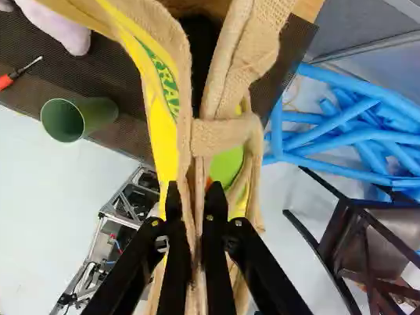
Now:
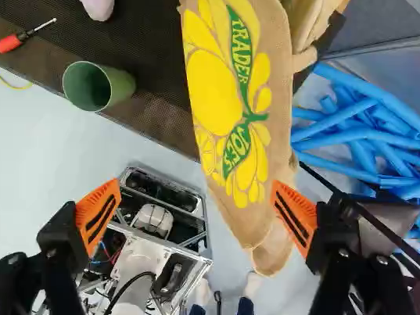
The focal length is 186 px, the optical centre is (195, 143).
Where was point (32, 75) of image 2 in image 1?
[24, 109]
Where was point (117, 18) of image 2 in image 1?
[96, 51]
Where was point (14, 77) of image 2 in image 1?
hidden
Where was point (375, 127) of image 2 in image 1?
[381, 127]
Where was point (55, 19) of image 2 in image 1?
[41, 57]
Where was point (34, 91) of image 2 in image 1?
hidden
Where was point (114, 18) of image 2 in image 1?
[93, 51]
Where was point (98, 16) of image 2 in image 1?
[77, 51]
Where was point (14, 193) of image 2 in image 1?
[28, 213]
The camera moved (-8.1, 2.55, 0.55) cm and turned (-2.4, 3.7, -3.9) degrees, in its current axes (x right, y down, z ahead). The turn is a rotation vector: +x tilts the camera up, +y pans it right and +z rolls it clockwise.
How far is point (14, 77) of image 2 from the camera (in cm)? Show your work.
Same point in image 1: hidden, so can't triangulate
Depth by eye ≈ 107.3 cm
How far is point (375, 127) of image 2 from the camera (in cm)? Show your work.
Same point in image 1: (381, 127)
Lens distortion: too large to triangulate
Depth by eye ≈ 106.7 cm
